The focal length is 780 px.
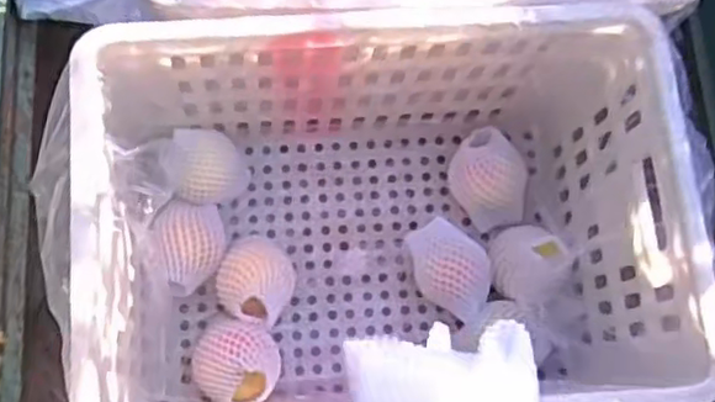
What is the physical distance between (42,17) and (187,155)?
25.4cm

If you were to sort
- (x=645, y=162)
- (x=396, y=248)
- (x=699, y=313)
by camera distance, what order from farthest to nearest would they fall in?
(x=396, y=248), (x=645, y=162), (x=699, y=313)

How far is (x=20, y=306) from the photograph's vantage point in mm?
880

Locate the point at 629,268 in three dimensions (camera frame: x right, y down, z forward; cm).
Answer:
(27.1, 6.7, 80.6)

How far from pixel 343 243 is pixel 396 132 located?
0.155m

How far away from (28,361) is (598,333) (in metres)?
0.641

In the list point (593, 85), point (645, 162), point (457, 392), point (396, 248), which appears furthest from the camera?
point (396, 248)

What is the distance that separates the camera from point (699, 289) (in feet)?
2.226

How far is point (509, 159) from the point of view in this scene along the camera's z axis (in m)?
0.929

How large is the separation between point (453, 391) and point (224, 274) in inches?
19.78

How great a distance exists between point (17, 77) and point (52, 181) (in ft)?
1.125

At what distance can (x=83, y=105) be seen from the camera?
2.161 feet

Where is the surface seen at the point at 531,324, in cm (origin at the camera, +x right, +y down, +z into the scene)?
(18.6, 13.3, 85.7)

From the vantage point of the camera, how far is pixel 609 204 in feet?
2.702

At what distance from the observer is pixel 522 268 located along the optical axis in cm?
86.1

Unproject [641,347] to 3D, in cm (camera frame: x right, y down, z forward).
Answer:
(27.9, 14.4, 79.4)

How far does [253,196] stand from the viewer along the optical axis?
0.954 metres

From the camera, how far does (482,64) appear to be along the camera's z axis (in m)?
0.809

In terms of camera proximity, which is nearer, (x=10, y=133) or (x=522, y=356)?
(x=522, y=356)

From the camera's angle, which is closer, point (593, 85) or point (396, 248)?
point (593, 85)

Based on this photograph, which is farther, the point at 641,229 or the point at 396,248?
the point at 396,248

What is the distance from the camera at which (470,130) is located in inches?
38.26

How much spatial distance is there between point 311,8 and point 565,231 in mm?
417
